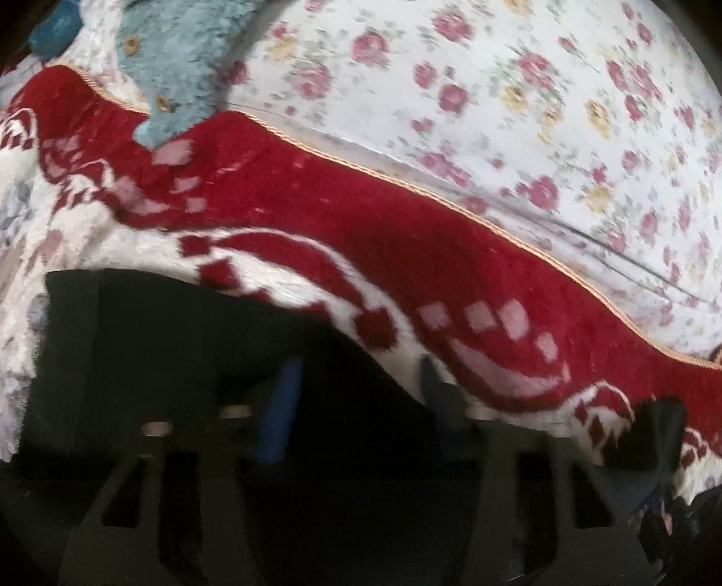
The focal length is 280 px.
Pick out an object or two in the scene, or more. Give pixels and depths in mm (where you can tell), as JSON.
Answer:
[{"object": "black pants", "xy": [158, 343], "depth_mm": 104}, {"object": "floral sheet", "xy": [497, 113], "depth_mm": 140}, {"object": "fluffy teal garment", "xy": [181, 59]}]

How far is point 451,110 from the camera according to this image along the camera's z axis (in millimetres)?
150

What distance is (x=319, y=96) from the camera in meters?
0.167

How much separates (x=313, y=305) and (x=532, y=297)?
5.88 inches

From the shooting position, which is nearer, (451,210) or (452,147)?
(452,147)

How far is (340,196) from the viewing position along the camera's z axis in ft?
0.586

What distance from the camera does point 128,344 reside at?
97 millimetres

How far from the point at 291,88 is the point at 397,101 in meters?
0.083

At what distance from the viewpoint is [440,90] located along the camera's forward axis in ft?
0.467

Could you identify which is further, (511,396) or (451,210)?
(451,210)

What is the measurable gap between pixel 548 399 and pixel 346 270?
14.6 cm

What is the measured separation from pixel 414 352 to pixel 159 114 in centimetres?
32.2

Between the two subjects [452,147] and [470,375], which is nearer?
[470,375]

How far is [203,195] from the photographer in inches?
6.20

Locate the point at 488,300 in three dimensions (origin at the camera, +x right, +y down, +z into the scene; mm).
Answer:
(82, 3, 160)

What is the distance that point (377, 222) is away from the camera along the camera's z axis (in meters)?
0.173

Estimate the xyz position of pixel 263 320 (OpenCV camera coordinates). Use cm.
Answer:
(-4.4, 1.2, 12.5)

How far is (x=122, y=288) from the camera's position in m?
0.108
